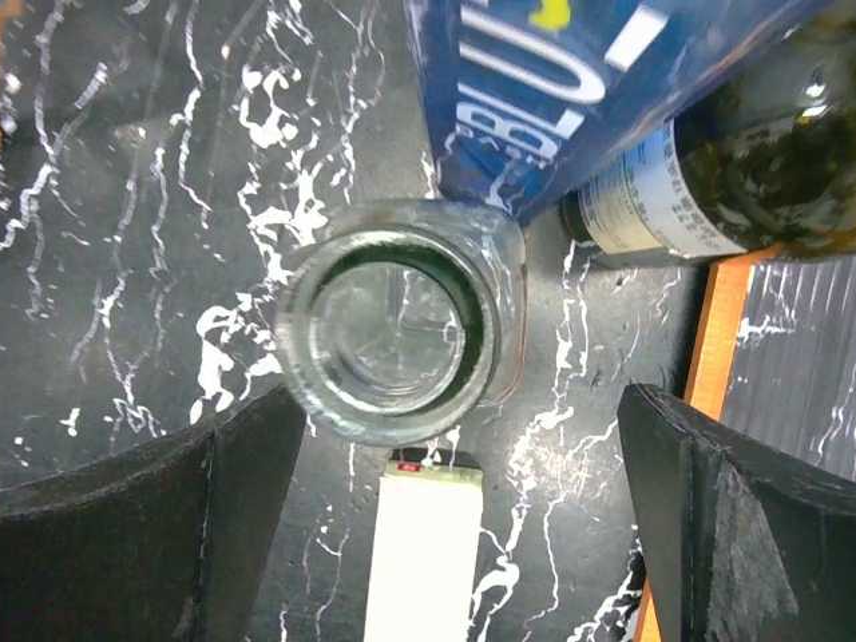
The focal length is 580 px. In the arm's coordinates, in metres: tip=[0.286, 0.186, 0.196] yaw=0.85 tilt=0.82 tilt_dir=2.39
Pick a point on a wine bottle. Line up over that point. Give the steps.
Wine bottle: at (824, 150)
Where the gripper would land: (464, 339)
Error right in the picture ≈ 0.082 m
Error up in the picture ≈ 0.058 m
Picture right, in the arm's axes = (cos(yaw), sin(yaw)) = (cos(0.85), sin(0.85)) = (0.660, 0.751)
Picture up, in the arm's axes = (-sin(yaw), cos(yaw)) = (-0.751, 0.660)
Move = error right × picture right + error up × picture up = 0.082 × (0.660, 0.751) + 0.058 × (-0.751, 0.660) = (0.011, 0.100) m
Target = tip + move = (0.286, 0.186) + (0.011, 0.100) = (0.297, 0.286) m
Length of the move = √(0.011² + 0.100²) = 0.101 m
Lined up before moving (within 0.02 m)? 0.101 ≥ 0.02, so no
